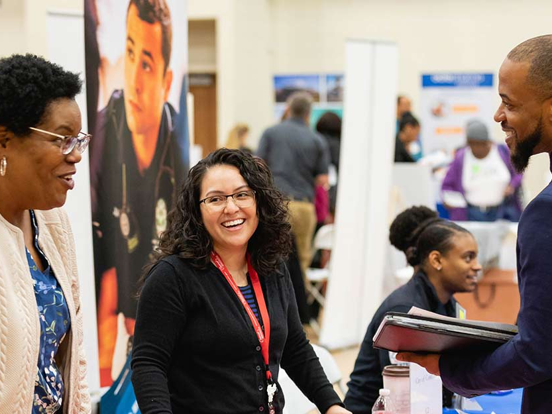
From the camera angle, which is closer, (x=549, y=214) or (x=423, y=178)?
(x=549, y=214)

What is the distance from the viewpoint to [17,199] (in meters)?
1.87

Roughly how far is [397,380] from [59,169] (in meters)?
1.14

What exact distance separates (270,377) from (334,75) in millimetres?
10735

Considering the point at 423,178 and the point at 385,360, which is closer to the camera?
the point at 385,360

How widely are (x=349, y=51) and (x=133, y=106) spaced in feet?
10.1

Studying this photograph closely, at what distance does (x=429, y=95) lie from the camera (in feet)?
39.2

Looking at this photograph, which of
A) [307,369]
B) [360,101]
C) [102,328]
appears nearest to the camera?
[307,369]

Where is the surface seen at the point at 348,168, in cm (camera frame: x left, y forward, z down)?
(-49, 652, -26)

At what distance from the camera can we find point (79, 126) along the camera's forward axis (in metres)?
1.91

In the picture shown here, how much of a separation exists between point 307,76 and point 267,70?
3.67 feet

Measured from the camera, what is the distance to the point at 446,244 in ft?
10.6

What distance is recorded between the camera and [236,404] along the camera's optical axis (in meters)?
2.28

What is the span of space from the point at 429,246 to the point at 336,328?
11.6 feet

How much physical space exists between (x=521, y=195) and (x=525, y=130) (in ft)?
22.2

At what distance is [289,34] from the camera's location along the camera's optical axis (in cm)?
1399

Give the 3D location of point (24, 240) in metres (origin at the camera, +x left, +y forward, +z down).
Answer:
(0.52, 1.97, 0.07)

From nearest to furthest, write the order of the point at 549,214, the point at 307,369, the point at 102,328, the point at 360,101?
the point at 549,214, the point at 307,369, the point at 102,328, the point at 360,101

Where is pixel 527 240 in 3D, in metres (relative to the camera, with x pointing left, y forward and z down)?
(-0.46, 1.76, 0.06)

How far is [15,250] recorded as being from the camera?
186 centimetres

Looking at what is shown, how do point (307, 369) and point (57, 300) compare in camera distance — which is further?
point (307, 369)

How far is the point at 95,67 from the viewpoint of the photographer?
338 cm

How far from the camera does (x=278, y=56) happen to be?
14040 millimetres
